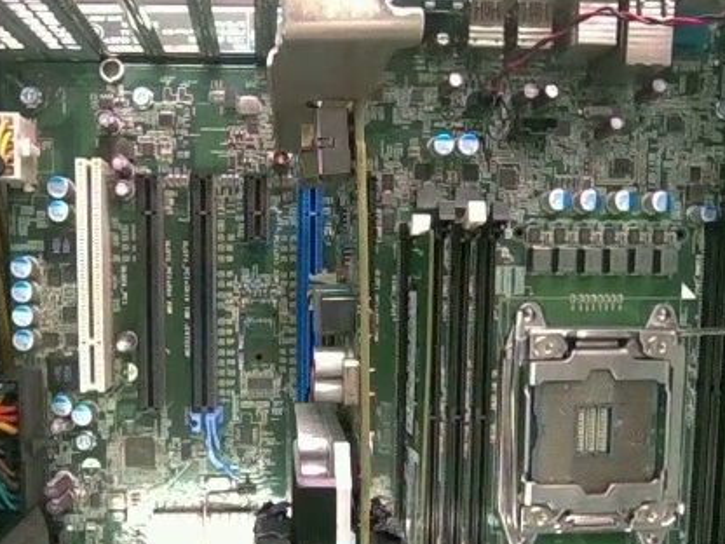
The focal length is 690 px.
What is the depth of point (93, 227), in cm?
25.2
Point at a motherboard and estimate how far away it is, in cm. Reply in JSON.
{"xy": [582, 213], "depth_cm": 27.0}
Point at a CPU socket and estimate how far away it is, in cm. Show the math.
Location: (591, 396)
Edge pixels: (590, 328), (590, 530)
Span in pixels = 530 - 328 = 202 px
Physical span ~ 8.3 cm
Depth = focal length * physical span / span in pixels = 690 * 8.3 / 202 = 28.4 cm
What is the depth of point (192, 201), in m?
0.263
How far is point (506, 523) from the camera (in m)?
0.279
